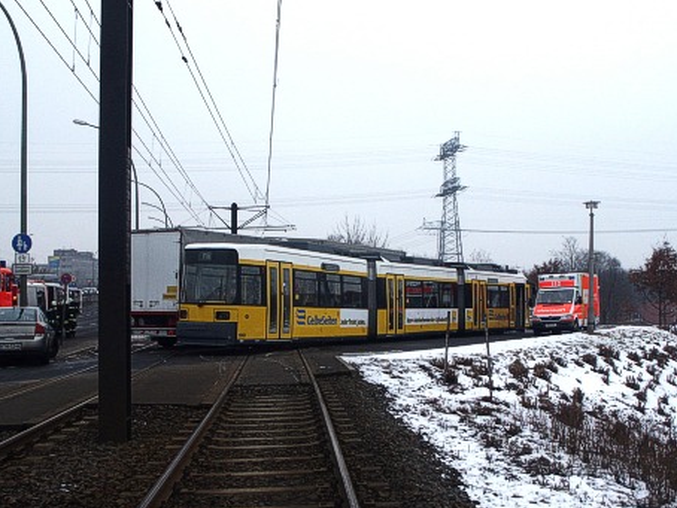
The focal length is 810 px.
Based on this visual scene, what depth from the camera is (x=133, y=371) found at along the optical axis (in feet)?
60.4

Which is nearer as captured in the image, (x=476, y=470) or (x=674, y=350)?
(x=476, y=470)

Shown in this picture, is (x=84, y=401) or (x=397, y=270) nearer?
(x=84, y=401)

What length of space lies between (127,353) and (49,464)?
5.55ft

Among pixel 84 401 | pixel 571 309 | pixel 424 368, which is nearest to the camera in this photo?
pixel 84 401

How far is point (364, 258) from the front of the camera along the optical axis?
96.2 ft

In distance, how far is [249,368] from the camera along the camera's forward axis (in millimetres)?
18729

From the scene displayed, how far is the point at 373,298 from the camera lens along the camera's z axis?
29449 millimetres

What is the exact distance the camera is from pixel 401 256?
32.6 meters

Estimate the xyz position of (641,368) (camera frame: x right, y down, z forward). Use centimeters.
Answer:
(1042, 394, 2772)

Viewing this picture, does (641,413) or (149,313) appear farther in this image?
(149,313)

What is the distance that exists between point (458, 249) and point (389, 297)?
25.0m

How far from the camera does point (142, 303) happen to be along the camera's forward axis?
2688 centimetres

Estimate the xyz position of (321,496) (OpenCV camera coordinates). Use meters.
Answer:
(-0.14, 2.04, 6.82)

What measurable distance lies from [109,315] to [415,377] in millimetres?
8885

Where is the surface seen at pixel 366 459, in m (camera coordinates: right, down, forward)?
(0.29, 2.15, 8.50)

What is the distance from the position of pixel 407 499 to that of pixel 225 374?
10796mm

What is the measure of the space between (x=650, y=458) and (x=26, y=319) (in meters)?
15.9

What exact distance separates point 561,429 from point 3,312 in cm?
1503

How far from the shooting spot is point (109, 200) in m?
9.37

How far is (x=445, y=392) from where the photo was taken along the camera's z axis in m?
15.1

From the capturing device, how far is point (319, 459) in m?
8.43

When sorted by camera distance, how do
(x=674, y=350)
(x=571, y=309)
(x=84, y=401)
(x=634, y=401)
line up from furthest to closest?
(x=571, y=309), (x=674, y=350), (x=634, y=401), (x=84, y=401)
